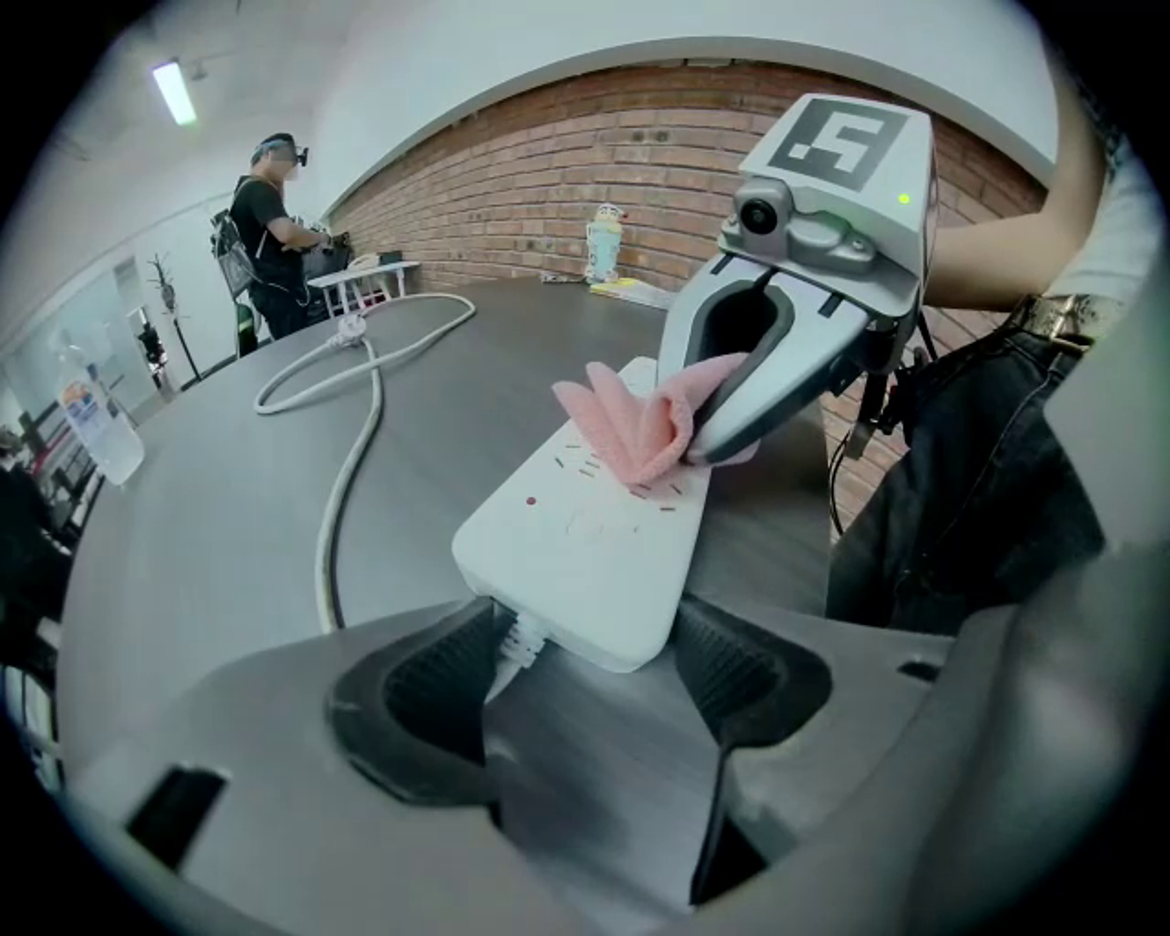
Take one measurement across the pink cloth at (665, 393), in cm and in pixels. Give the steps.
Physical size: about 7.5 cm
Endpoints: (589, 444), (720, 357)
Size in pixels = sqrt((720 - 589)^2 + (444 - 357)^2) = 157 px
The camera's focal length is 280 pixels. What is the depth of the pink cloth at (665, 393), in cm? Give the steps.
Distance from the camera = focal length * physical size / size in pixels = 280 * 7.5 / 157 = 13.4 cm
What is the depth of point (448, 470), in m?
0.159
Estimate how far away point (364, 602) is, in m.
0.096
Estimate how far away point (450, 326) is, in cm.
34.6
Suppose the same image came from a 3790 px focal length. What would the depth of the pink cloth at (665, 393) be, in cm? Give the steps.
Distance from the camera = focal length * physical size / size in pixels = 3790 * 7.5 / 157 = 181.1 cm
